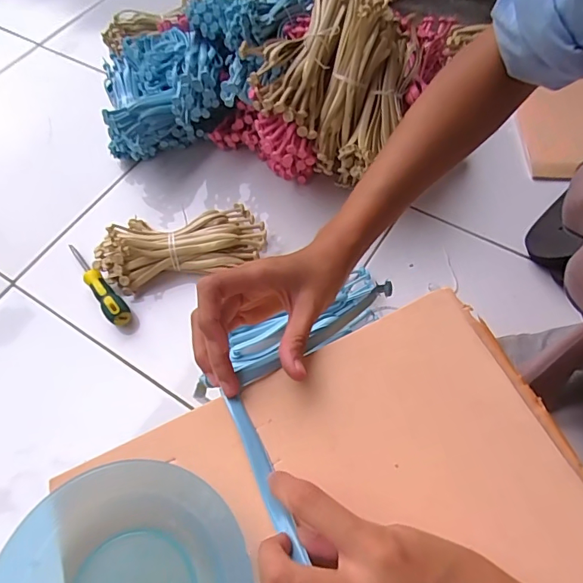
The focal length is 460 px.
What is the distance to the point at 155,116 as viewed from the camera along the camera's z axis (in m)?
0.620

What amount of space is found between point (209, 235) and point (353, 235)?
0.993 feet

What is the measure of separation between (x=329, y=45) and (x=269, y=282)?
0.418 meters

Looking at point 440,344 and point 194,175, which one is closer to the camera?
point 440,344

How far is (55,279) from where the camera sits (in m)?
0.617

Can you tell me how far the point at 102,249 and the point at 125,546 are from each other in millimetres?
425

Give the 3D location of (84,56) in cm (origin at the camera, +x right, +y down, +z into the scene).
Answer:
(-37.9, -43.1, 83.6)

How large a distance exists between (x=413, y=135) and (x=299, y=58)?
0.934 ft

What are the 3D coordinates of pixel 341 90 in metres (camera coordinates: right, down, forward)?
(0.061, -0.247, 0.558)

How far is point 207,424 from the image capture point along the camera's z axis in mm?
279

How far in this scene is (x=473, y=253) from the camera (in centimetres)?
60.6

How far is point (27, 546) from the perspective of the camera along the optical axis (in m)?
0.234

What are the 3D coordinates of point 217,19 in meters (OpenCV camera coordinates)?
(-0.099, -0.365, 0.611)

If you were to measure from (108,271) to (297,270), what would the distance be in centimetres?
38.0

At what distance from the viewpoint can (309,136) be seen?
571 mm

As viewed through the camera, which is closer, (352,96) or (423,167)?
(423,167)

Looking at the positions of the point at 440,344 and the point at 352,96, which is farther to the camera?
the point at 352,96

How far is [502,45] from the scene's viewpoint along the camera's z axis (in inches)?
12.03

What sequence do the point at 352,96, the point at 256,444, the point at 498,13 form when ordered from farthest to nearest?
the point at 352,96 → the point at 498,13 → the point at 256,444

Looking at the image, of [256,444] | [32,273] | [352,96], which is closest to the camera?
[256,444]

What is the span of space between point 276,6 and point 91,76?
0.434 meters

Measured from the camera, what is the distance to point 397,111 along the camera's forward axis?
0.572 m

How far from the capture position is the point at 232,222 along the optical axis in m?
0.611
